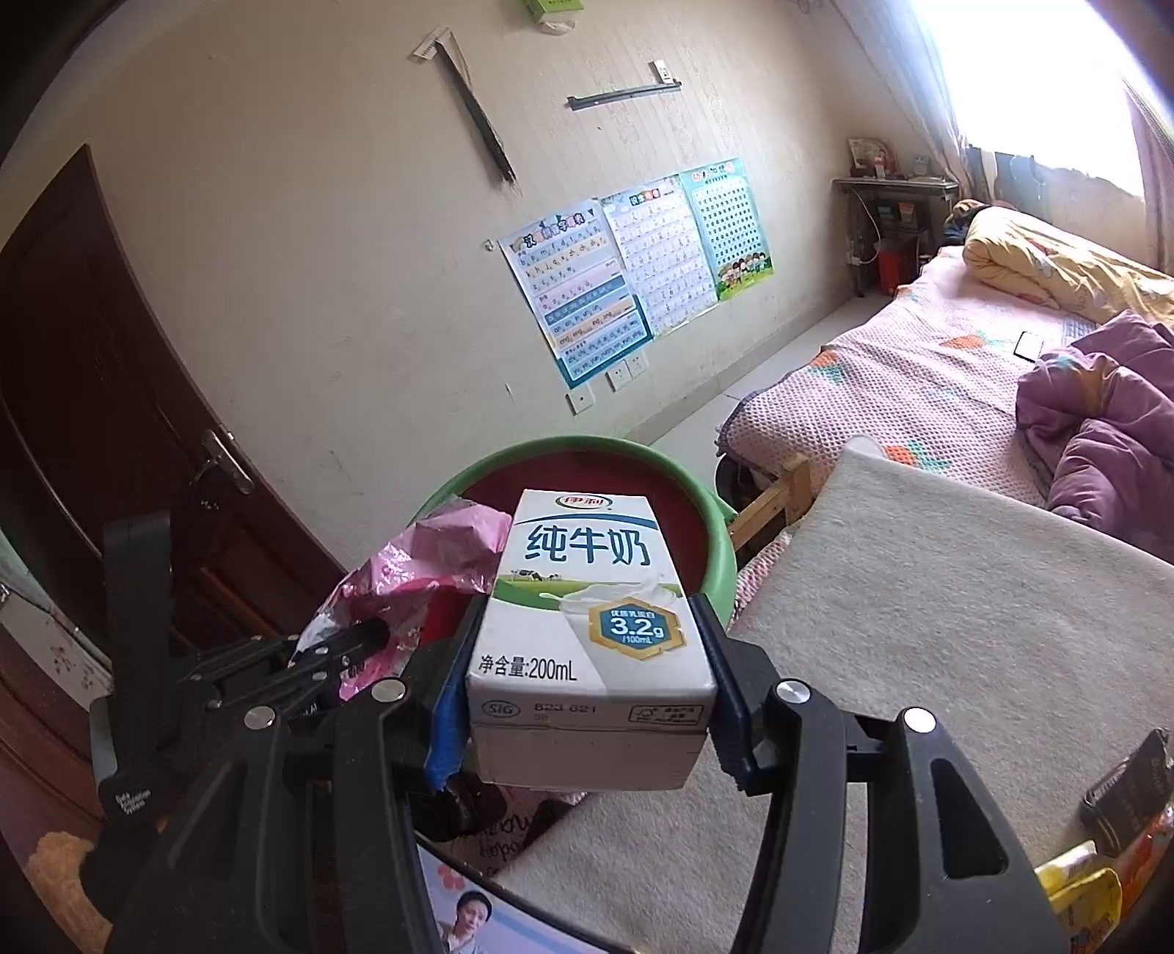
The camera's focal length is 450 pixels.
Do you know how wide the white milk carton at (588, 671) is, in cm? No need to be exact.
5 cm
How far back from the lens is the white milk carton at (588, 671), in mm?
85 mm
